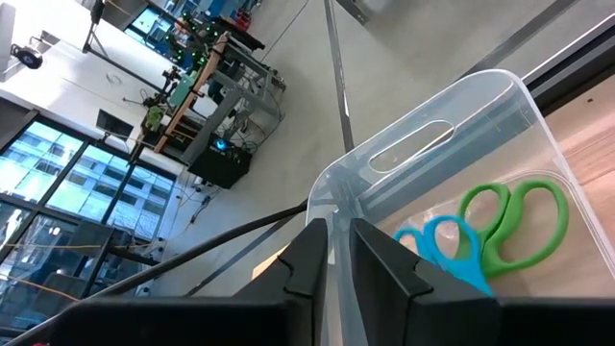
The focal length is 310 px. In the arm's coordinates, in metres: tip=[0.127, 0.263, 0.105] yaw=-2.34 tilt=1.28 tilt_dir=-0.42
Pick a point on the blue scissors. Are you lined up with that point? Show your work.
Blue scissors: at (464, 268)
Where the gripper would land if it went straight down: (505, 315)
Gap right in the image ~ -0.007 m
Gap up in the image ~ 0.027 m
Image right, in the arm's axes = (cos(yaw), sin(yaw)) = (cos(-2.34), sin(-2.34)) = (-0.696, -0.718)
Image up, in the arm's axes = (-sin(yaw), cos(yaw)) = (0.718, -0.696)
Move = gap right * image right + gap up * image up = -0.007 * (-0.696, -0.718) + 0.027 * (0.718, -0.696) = (0.024, -0.014) m
New position = tip + move = (0.127, 0.263) + (0.024, -0.014) = (0.151, 0.249) m
Distance to move = sqrt(0.024**2 + (-0.014)**2) = 0.028 m
Lined up (within 0.02 m)? 0.028 >= 0.02, so no
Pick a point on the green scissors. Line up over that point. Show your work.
Green scissors: at (494, 234)
Where the gripper would land if it went straight down: (505, 315)
Gap right in the image ~ 0.014 m (measured parallel to the ground, though from here the point appears left of the landing spot)
Gap up in the image ~ 0.043 m
Image right, in the arm's axes = (cos(yaw), sin(yaw)) = (cos(-2.34), sin(-2.34)) = (-0.696, -0.718)
Image up, in the arm's axes = (-sin(yaw), cos(yaw)) = (0.718, -0.696)
Move = gap right * image right + gap up * image up = 0.014 * (-0.696, -0.718) + 0.043 * (0.718, -0.696) = (0.021, -0.040) m
New position = tip + move = (0.127, 0.263) + (0.021, -0.040) = (0.148, 0.223) m
Distance to move = sqrt(0.021**2 + (-0.040)**2) = 0.045 m
Lined up before the move (within 0.02 m)? 0.045 >= 0.02, so no
